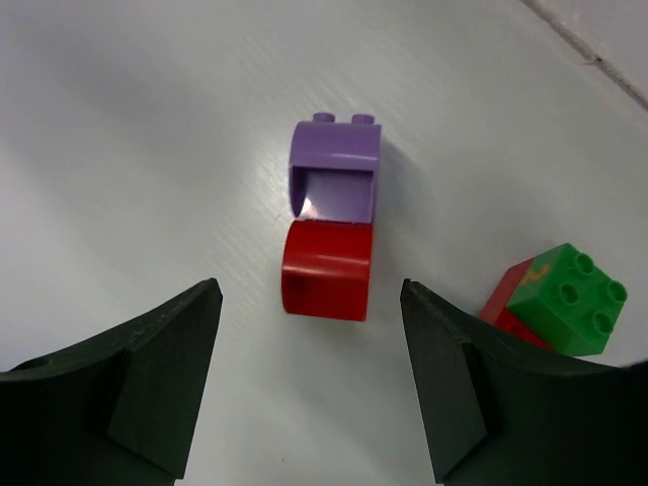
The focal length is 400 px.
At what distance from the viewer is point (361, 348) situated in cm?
20.3

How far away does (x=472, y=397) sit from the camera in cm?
8.1

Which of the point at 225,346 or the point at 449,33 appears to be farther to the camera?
the point at 225,346

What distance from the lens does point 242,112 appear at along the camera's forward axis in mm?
206

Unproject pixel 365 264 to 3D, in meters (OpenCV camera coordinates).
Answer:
(0.014, 0.008, 0.147)

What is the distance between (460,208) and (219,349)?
0.145 metres

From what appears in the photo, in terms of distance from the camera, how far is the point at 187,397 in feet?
0.387

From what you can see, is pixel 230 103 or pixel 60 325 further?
pixel 60 325

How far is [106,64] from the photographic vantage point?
8.45 inches

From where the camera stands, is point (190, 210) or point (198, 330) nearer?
point (198, 330)

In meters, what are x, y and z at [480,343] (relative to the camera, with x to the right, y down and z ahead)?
(0.033, 0.022, 0.086)

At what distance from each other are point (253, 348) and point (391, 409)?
0.256ft

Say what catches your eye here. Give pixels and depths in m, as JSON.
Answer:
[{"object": "red curved plastic brick", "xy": [326, 268], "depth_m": 0.148}, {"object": "purple curved plastic brick", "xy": [334, 172], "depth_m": 0.157}, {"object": "green studded square brick", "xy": [570, 300], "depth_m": 0.150}]

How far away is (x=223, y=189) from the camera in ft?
0.686

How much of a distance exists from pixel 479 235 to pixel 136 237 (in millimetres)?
181

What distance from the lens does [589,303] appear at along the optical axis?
151mm

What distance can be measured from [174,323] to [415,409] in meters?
0.142

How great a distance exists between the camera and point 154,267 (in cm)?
21.6
